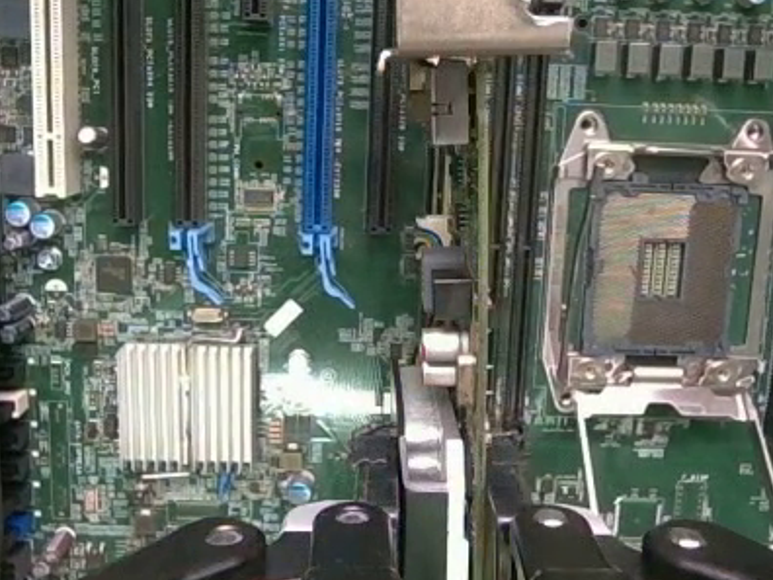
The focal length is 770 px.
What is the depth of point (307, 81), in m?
0.236
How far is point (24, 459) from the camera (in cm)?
25.8
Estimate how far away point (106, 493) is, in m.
0.265
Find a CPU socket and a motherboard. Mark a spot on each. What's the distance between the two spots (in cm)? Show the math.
CPU socket: pixel (660, 227), depth ≈ 25.6 cm
Motherboard: pixel (354, 100), depth ≈ 24.7 cm
Difference across the image ≈ 10.9 cm
Depth difference = 25.6 - 24.7 = 0.9 cm
Total distance = sqrt(difference across the image^2 + depth difference^2) = sqrt(10.9^2 + 0.9^2) = 10.9 cm
